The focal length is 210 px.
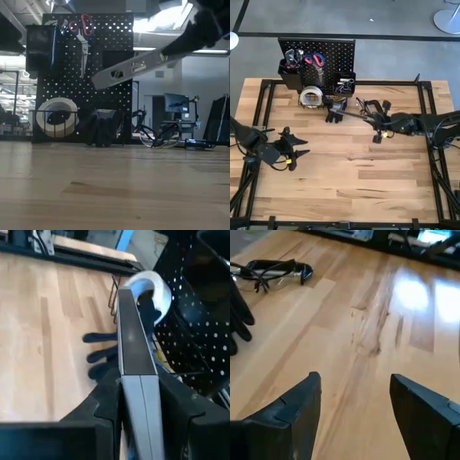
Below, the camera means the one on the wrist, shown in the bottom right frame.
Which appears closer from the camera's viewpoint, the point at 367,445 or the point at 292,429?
the point at 292,429

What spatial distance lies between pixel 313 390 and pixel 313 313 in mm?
322

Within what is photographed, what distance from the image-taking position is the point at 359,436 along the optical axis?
253mm

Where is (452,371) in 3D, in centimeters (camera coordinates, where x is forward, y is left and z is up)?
(34.6, -17.3, -4.3)

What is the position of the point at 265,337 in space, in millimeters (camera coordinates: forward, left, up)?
(335, 132, 12)

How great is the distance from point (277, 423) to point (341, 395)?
235 mm

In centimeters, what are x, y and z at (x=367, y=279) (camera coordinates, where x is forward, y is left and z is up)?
(50.8, -5.3, 15.9)

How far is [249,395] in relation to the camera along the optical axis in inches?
10.40

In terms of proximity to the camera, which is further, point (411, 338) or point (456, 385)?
point (411, 338)

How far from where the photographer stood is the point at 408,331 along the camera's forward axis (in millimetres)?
398

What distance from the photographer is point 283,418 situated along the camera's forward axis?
0.198 feet

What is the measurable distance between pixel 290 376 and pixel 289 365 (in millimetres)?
19

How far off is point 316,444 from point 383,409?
9.9 centimetres

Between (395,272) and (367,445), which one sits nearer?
(367,445)

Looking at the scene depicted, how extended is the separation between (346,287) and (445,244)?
1.034 feet

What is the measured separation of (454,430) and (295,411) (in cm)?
4.6

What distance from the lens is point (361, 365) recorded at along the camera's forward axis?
0.327 m

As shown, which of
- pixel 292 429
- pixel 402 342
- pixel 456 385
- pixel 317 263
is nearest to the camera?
pixel 292 429

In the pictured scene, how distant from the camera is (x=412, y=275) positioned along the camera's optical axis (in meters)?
0.552

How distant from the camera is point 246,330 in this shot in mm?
306

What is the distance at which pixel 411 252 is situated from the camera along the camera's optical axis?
0.608 metres

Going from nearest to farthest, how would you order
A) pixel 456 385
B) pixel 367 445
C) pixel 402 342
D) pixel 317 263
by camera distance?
pixel 367 445
pixel 456 385
pixel 402 342
pixel 317 263

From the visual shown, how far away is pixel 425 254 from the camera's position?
60.2cm
